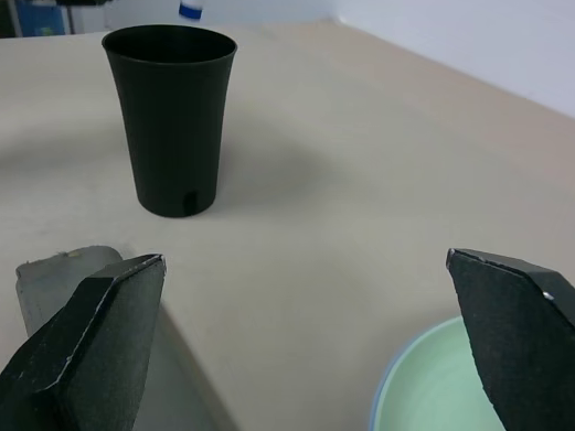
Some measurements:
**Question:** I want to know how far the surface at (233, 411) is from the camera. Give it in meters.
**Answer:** 0.192 m

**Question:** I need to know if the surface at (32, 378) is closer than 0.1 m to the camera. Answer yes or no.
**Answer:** yes

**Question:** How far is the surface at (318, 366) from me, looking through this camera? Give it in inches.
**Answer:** 8.6 in

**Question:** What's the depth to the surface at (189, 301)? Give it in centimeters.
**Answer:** 24.0 cm

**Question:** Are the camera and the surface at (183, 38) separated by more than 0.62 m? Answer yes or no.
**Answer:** no

